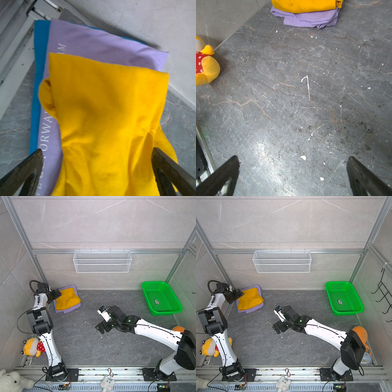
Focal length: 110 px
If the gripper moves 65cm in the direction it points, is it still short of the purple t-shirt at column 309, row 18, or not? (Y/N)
N
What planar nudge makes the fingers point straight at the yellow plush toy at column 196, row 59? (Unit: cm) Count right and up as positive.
-30.7, 3.7
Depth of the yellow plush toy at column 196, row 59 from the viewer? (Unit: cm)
33.7
